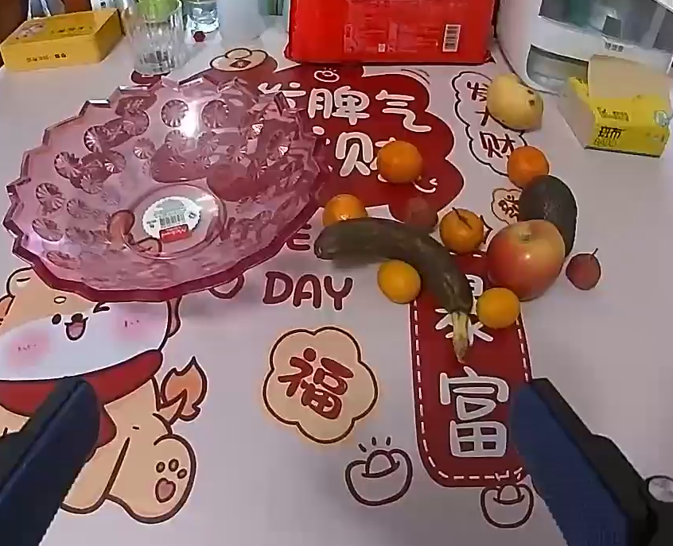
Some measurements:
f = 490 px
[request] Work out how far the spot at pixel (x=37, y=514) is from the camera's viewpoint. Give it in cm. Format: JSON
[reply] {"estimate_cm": 7.3}
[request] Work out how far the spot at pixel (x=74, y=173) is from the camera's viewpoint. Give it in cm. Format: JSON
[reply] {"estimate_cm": 41.0}
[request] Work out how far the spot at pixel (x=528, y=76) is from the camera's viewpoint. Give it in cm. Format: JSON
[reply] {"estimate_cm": 60.0}
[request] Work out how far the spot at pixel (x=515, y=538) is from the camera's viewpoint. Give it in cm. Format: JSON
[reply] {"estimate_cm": 28.0}
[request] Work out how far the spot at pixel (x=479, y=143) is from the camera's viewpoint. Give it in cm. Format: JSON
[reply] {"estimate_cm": 52.8}
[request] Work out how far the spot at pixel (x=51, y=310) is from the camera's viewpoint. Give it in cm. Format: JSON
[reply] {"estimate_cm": 35.9}
